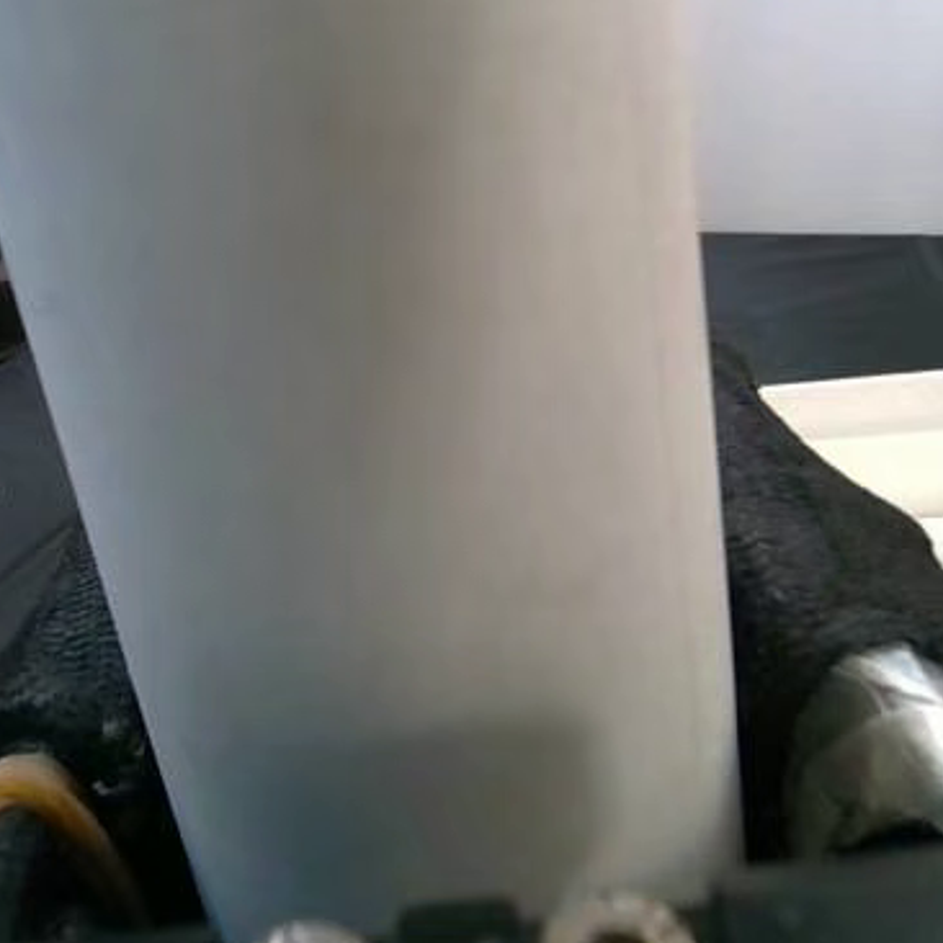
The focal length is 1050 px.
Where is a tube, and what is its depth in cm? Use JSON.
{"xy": [328, 354], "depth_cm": 5.6}
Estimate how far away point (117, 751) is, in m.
0.062
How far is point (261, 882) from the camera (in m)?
0.061
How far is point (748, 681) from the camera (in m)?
0.063
